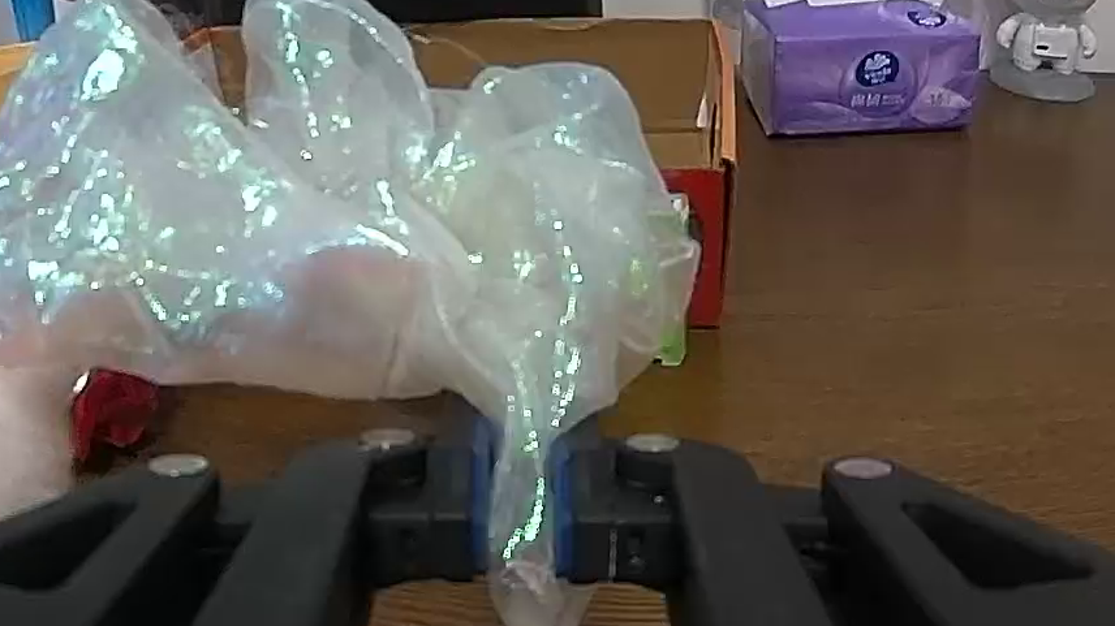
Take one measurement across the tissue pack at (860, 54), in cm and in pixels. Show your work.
Real size ≈ 7.9 cm
Edges: (860, 3), (861, 131)
Apparent size = sqrt((861 - 860)^2 + (131 - 3)^2) = 128 px
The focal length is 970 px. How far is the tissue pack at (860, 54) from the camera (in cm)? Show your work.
Depth = focal length * real size / apparent size = 970 * 7.9 / 128 = 59.9 cm
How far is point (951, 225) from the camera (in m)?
0.456
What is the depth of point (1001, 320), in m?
0.372
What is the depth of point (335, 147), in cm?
15.1
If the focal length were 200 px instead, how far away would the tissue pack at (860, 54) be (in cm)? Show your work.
Depth = focal length * real size / apparent size = 200 * 7.9 / 128 = 12.3 cm
